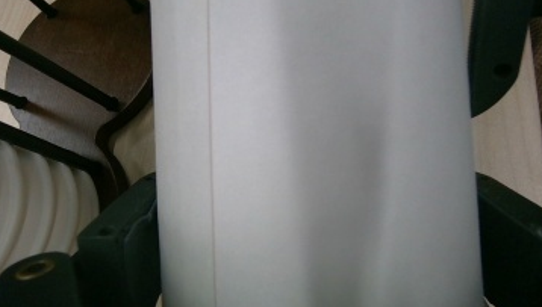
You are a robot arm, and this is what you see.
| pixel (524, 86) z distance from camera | 0.147 m |
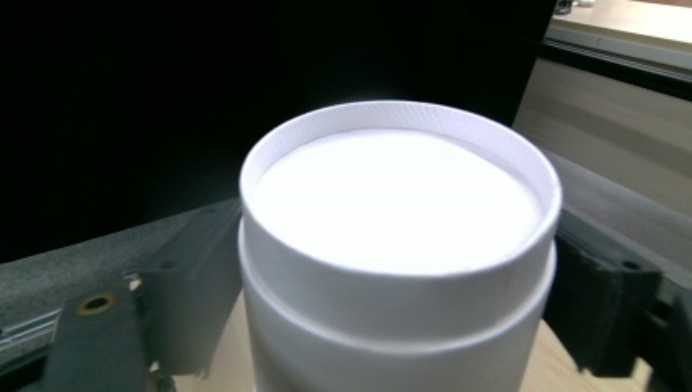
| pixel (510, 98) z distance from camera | 1.191 m |
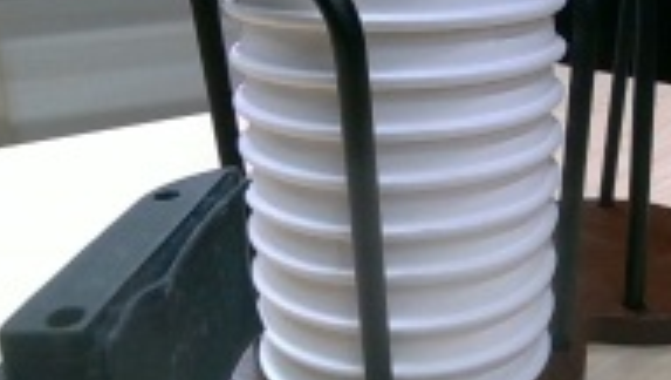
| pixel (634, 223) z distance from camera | 0.230 m |
